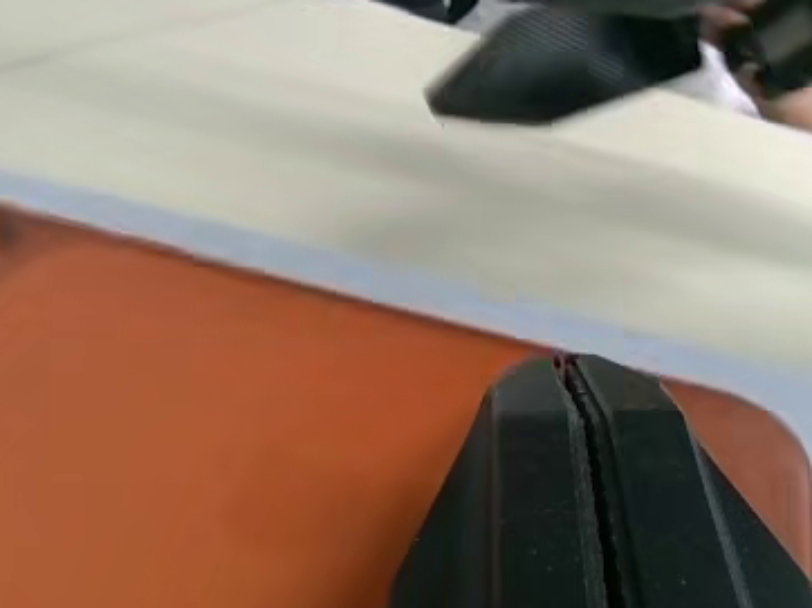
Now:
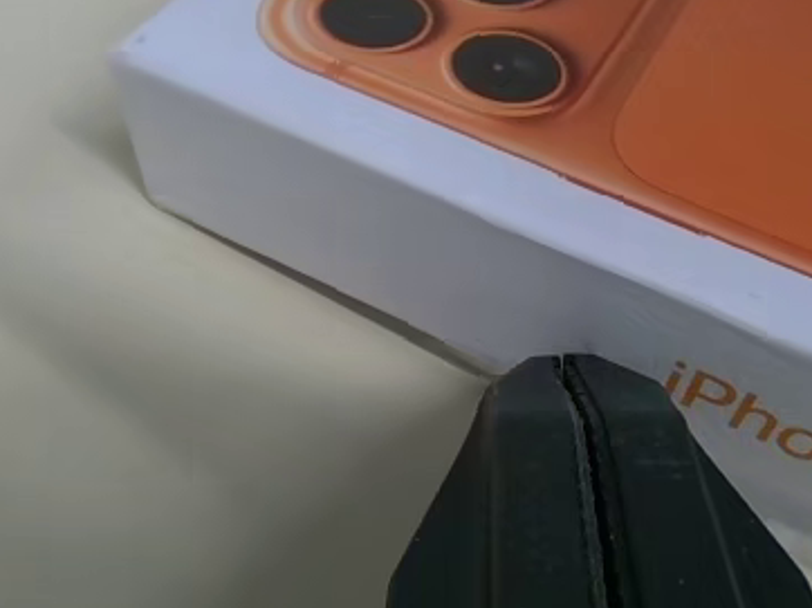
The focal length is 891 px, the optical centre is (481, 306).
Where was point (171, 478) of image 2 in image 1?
out of view
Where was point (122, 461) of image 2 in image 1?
out of view
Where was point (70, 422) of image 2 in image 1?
out of view
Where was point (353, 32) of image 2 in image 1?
out of view
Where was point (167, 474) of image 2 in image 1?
out of view
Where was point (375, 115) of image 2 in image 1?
out of view
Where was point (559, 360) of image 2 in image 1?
on the gripper
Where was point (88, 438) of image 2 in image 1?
out of view
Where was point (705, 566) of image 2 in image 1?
on the gripper
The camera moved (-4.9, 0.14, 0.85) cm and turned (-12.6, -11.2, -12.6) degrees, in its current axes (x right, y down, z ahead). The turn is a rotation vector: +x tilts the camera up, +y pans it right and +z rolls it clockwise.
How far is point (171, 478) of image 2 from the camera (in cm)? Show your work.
Match in image 1: out of view, so can't triangulate
Estimated depth ~ 10.0 cm
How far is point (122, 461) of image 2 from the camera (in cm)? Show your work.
Match in image 1: out of view, so can't triangulate
Estimated depth ~ 10.0 cm
